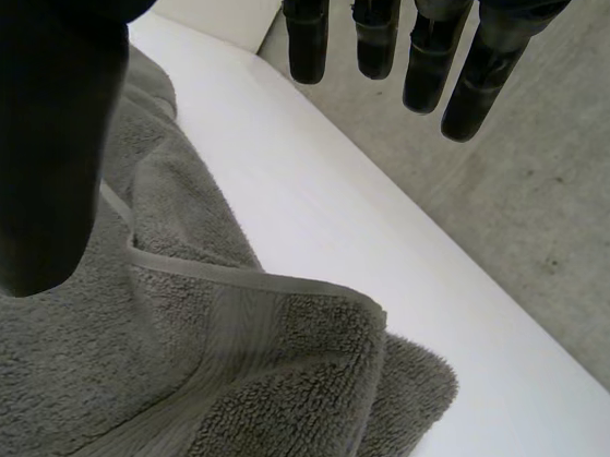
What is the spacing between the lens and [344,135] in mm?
857

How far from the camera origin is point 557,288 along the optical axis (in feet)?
2.004

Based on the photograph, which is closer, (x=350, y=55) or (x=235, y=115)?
(x=235, y=115)

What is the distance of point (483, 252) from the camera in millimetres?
679

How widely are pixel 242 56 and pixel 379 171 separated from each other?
0.409 m

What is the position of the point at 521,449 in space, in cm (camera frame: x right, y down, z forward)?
(19.1, 19.6, 38.1)

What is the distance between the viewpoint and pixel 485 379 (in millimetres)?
438

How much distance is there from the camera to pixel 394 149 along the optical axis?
2.593 feet

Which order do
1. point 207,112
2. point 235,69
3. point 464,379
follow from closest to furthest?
point 464,379, point 207,112, point 235,69

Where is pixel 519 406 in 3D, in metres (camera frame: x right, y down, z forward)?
(0.215, 0.178, 0.432)

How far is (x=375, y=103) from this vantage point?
0.820 metres

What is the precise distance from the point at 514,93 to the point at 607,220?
0.225 metres

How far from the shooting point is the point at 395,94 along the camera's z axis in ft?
2.598

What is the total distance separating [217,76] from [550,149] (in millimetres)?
520

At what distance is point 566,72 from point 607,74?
0.048m

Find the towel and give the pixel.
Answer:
[165,379]

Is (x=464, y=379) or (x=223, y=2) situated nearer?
(x=464, y=379)

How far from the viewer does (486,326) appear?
52.9 centimetres
